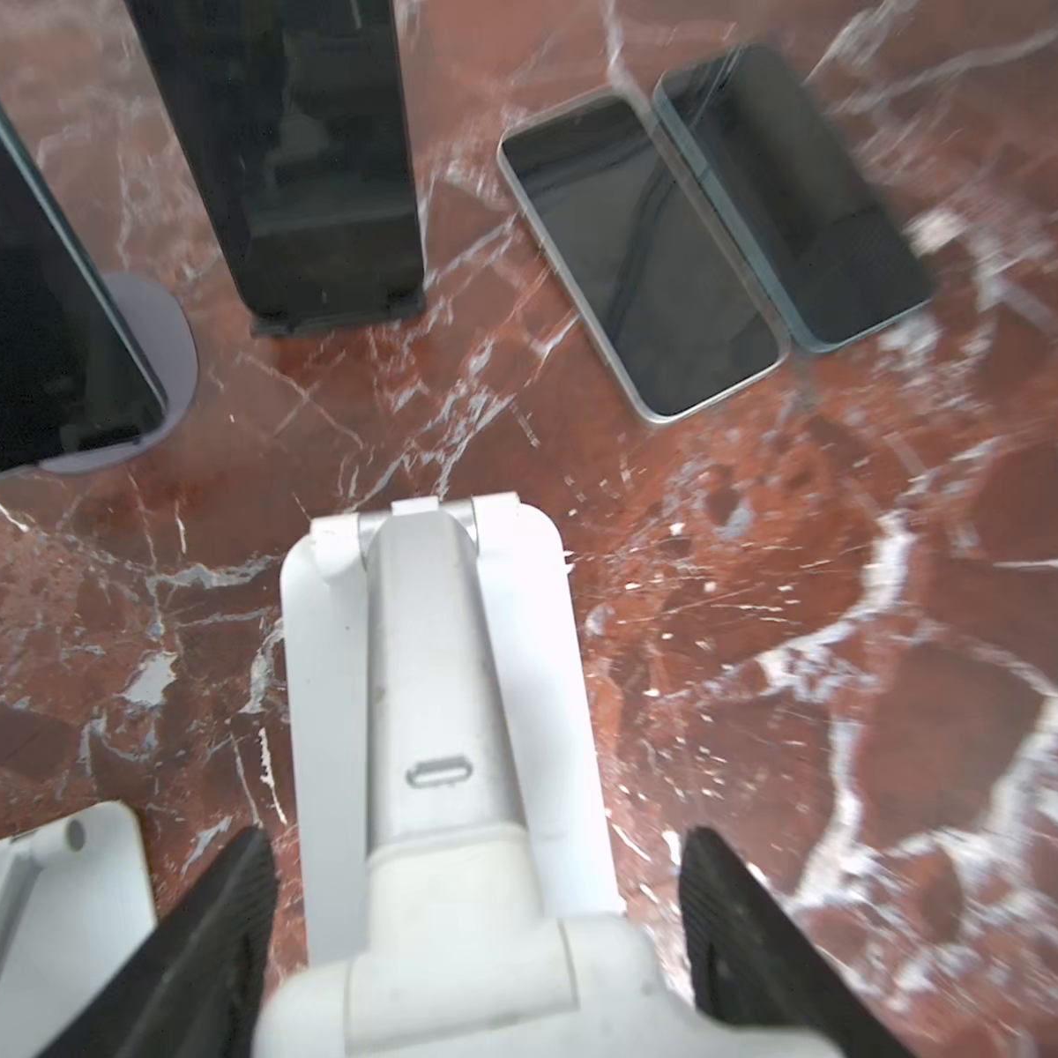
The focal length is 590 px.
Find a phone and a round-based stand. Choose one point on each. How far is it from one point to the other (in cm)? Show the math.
Phone: pixel (670, 302), depth ~ 25.6 cm
Round-based stand: pixel (152, 314), depth ~ 25.4 cm
Gap in the image plane ~ 22.2 cm
Depth gap = 25.6 - 25.4 = 0.2 cm
Distance = sqrt(gap in the image plane**2 + depth gap**2) = sqrt(22.2**2 + 0.2**2) = 22.2 cm
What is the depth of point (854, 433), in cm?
25.1
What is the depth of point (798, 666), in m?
0.228
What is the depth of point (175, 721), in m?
0.217
